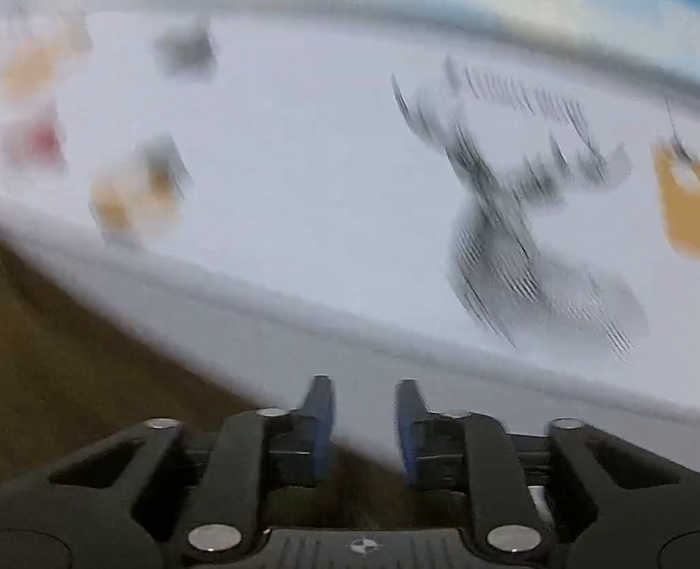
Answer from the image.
Operator: Estimate the camera's range to the surface at (301, 267). (Unit: centimetres)
Robot: 31.2 cm
Operator: Can you tell how far the surface at (172, 302) is from the camera (centimetres)?
Robot: 29.7 cm
Operator: How far is the surface at (361, 108) from the surface at (278, 427) (centimetres)?
Robot: 35.1 cm
Operator: What depth does the camera see the surface at (655, 108) at (centimetres)?
Robot: 41.0 cm
Operator: Compare the surface at (278, 427) with the surface at (511, 381): which one is closer to the camera?
Robot: the surface at (278, 427)
